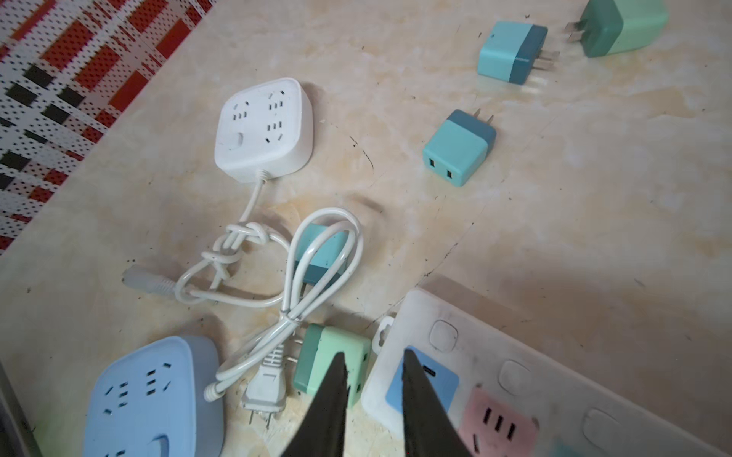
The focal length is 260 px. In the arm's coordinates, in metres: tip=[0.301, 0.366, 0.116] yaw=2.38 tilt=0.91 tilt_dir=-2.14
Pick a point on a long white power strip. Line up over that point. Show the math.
Long white power strip: pixel (495, 376)
Where the gripper would land: (395, 358)
Error right in the picture ≈ 0.056 m
Error up in the picture ≈ -0.008 m
Picture right, in the arm's axes = (cos(yaw), sin(yaw)) = (cos(2.38), sin(2.38)) = (-0.724, 0.690)
Picture up, in the arm's axes = (-sin(yaw), cos(yaw)) = (-0.690, -0.724)
Move = error right × picture right + error up × picture up = 0.056 × (-0.724, 0.690) + (-0.008) × (-0.690, -0.724) = (-0.035, 0.044) m
Target = tip + move = (0.301, 0.366) + (-0.035, 0.044) = (0.266, 0.410) m
Distance to move = √((-0.035)² + 0.044²) = 0.056 m
Lined up before moving (within 0.02 m)? 0.056 ≥ 0.02, so no
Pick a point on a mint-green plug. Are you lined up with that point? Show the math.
Mint-green plug: pixel (317, 356)
Where the gripper would land: (395, 358)
Error right in the picture ≈ -0.054 m
Error up in the picture ≈ 0.001 m
Picture right, in the arm's axes = (cos(yaw), sin(yaw)) = (cos(2.38), sin(2.38)) = (-0.724, 0.690)
Picture up, in the arm's axes = (-sin(yaw), cos(yaw)) = (-0.690, -0.724)
Move = error right × picture right + error up × picture up = -0.054 × (-0.724, 0.690) + 0.001 × (-0.690, -0.724) = (0.038, -0.038) m
Target = tip + move = (0.301, 0.366) + (0.038, -0.038) = (0.339, 0.328) m
Distance to move = √(0.038² + (-0.038)²) = 0.054 m
Lined up (within 0.02 m)? 0.054 ≥ 0.02, so no
